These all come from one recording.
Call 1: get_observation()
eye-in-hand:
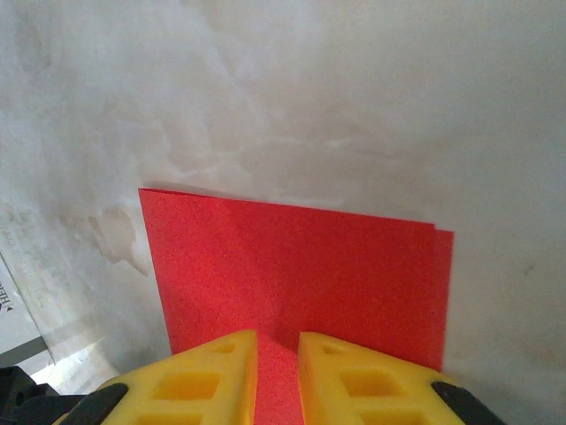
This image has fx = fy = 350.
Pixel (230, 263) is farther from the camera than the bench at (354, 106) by 3.5 cm.
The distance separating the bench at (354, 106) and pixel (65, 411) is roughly 14.2 cm.
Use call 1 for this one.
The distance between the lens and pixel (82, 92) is 13.1 cm.
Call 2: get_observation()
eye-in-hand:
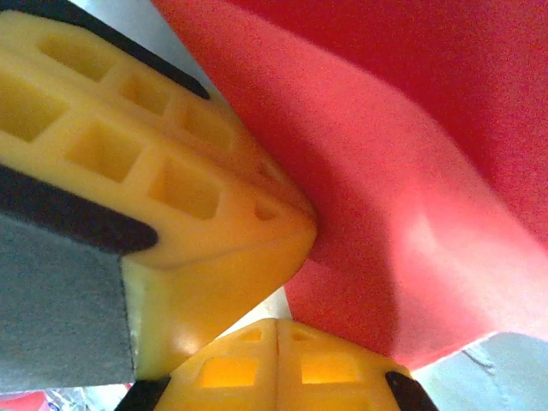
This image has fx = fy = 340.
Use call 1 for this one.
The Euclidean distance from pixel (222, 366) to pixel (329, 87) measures 6.0 cm.
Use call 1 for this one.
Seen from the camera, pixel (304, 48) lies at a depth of 7.0 cm.
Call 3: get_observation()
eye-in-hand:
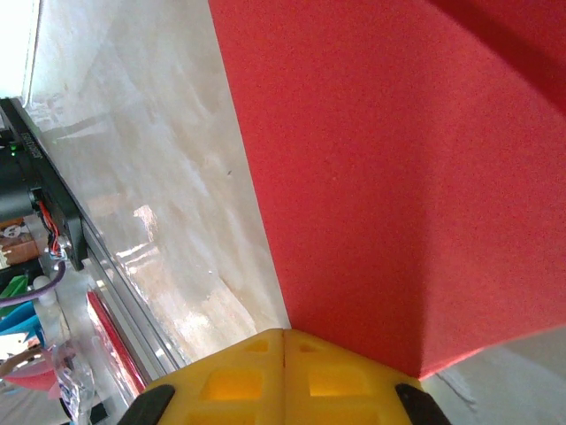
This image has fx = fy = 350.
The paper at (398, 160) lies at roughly 5.4 cm from the camera.
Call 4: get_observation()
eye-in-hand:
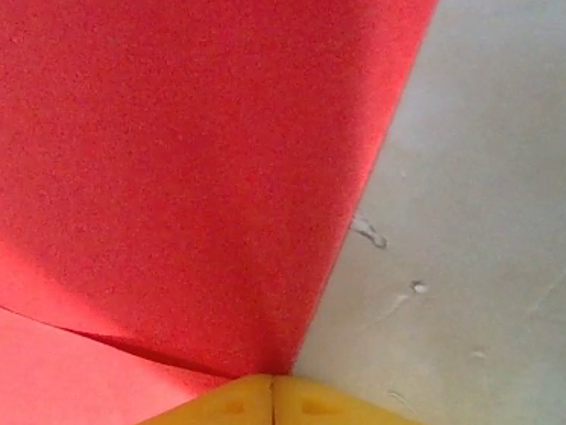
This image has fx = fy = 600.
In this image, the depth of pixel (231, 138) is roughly 8.2 cm.
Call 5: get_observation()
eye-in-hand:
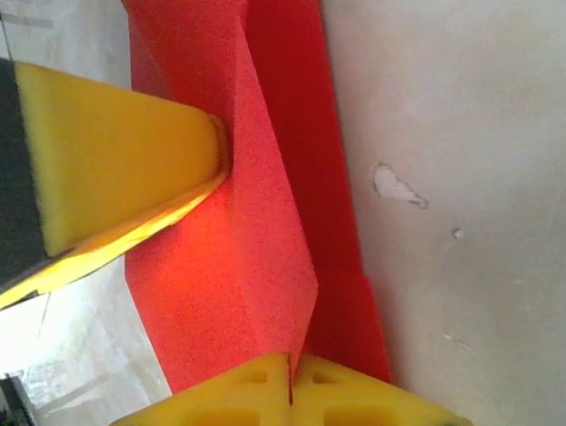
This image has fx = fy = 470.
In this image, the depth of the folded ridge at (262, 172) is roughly 9.8 cm.
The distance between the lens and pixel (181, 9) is 11.5 cm.
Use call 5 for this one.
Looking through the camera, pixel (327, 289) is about 9.3 cm away.
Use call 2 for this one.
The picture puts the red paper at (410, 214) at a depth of 5.5 cm.
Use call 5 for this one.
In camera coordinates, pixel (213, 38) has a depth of 11.0 cm.
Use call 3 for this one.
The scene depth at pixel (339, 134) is 6.1 cm.
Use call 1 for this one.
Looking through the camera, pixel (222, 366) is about 7.0 cm away.
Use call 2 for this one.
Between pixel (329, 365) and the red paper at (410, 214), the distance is 3.7 cm.
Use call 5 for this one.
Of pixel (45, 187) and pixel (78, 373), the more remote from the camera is pixel (78, 373).
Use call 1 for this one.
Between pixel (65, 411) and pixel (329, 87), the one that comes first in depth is pixel (329, 87).
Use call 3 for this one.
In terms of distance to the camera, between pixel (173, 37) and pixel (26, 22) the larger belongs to pixel (26, 22).
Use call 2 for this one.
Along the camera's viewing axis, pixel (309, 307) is 8.1 cm out.
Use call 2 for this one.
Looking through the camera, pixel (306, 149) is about 6.1 cm away.
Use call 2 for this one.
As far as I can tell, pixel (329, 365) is 7.1 cm from the camera.
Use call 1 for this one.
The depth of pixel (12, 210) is 23.2 cm.
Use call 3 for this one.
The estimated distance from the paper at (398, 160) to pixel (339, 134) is 1.2 cm.
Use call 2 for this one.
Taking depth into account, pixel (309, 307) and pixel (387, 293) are 2.3 cm apart.
